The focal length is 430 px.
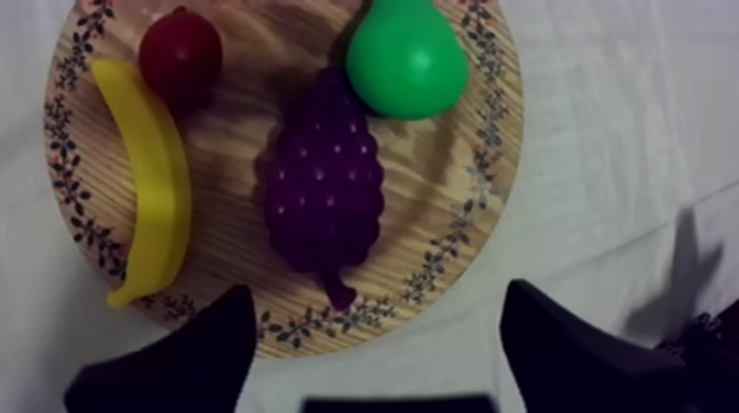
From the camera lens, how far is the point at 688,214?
345 millimetres

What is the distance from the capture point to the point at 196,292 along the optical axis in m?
0.261

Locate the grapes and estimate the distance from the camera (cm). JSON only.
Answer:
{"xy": [324, 181], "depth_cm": 22.2}

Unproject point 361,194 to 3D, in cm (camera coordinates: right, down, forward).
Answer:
(-0.4, -0.8, 22.8)

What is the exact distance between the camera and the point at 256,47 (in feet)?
0.811

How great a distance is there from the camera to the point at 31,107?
221 millimetres

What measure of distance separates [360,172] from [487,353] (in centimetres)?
19.2

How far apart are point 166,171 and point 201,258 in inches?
2.82

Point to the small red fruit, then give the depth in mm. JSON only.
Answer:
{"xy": [178, 56], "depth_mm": 197}

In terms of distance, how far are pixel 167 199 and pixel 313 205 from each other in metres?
0.082

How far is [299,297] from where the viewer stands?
0.903ft

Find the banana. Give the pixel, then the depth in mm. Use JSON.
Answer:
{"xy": [150, 181], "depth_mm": 212}

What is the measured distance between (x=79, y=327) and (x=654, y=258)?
50.3 centimetres

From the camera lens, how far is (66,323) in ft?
0.828

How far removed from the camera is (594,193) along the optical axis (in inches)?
12.35

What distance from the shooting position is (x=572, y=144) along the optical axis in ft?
0.990

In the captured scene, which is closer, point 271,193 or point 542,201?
point 271,193

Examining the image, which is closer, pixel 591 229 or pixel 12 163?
pixel 12 163

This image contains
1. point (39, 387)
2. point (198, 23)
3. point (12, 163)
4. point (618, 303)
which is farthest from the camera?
point (618, 303)

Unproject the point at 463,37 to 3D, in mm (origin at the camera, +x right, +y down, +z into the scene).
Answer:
(62, -114, 260)
